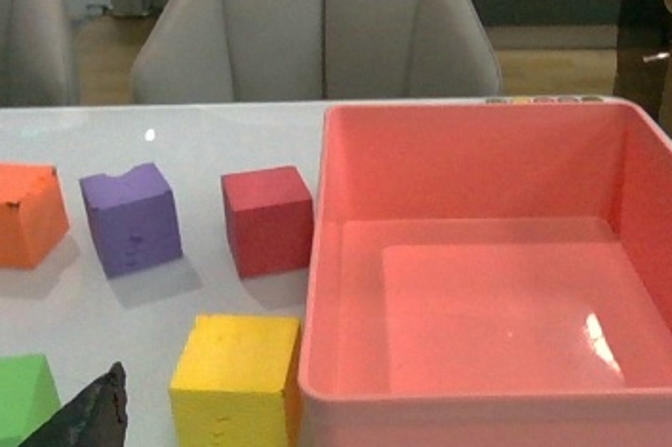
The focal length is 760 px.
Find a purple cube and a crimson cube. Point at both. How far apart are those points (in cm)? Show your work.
Purple cube: pixel (132, 212), depth ≈ 55.6 cm
Crimson cube: pixel (267, 202), depth ≈ 54.8 cm
Gap across the image ≈ 10.0 cm
Depth gap = 55.6 − 54.8 = 0.8 cm
Distance = √(gap across the image² + depth gap²) = √(10.0² + 0.8²) = 10.0 cm
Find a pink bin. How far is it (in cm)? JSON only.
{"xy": [543, 322], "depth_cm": 52.2}
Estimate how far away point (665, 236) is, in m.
0.520
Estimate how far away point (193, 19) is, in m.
1.006
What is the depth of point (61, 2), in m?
1.030
